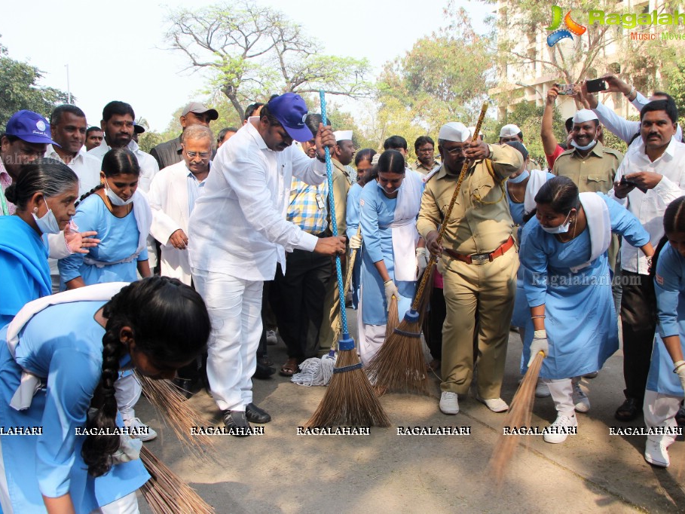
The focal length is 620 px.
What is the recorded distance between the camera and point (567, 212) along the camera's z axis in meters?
3.49

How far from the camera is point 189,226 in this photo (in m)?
3.92

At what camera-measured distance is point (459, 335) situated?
4.20 meters

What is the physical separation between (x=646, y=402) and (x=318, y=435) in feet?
6.23

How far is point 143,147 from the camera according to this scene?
21.6 m

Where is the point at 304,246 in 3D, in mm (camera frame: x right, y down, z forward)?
(-227, -65, 3653)

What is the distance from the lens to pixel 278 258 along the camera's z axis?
4.15 meters

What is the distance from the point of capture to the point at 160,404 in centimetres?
251

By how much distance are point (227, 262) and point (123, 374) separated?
1.65 m

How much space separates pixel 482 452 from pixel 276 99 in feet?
7.84

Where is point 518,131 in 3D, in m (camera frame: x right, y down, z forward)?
(1.75, -1.24, 6.15)

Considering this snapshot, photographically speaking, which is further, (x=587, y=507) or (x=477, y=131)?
(x=477, y=131)

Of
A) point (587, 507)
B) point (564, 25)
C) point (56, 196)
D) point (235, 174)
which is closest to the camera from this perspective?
point (56, 196)

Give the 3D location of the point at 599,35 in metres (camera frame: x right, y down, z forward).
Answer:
(8.76, -7.56, 21.14)

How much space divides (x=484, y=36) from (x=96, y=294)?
26829mm

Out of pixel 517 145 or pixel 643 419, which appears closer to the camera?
pixel 643 419

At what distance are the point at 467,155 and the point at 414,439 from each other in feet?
5.83

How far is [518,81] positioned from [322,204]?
2297 centimetres

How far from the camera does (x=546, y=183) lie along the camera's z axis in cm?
349

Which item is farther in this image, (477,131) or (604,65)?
(604,65)

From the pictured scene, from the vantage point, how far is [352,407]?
3.88 m

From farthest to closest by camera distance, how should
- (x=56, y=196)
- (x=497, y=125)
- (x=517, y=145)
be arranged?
(x=497, y=125) → (x=517, y=145) → (x=56, y=196)

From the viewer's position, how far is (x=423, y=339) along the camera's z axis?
6.10m
